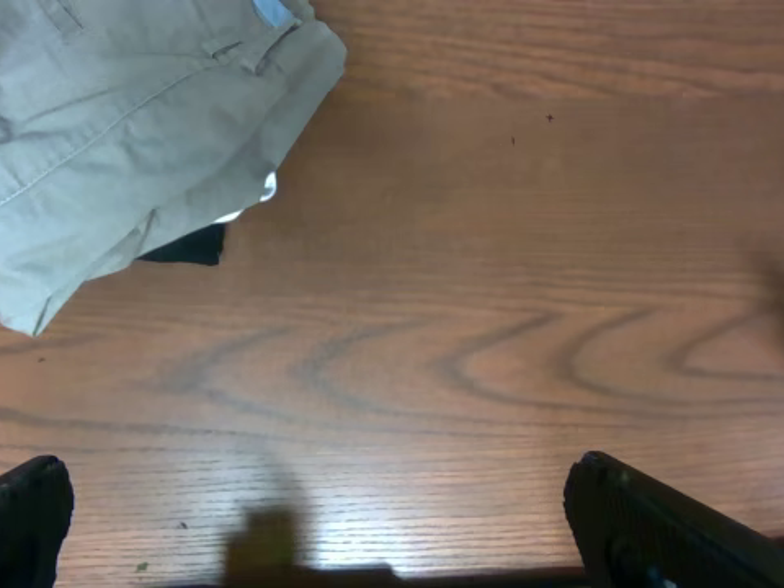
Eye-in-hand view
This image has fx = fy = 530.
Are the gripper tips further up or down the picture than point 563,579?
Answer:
Up.
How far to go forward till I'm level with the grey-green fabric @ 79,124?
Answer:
21.8 centimeters.
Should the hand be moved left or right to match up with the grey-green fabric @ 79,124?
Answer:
Left.
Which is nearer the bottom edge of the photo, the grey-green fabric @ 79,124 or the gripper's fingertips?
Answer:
The gripper's fingertips.
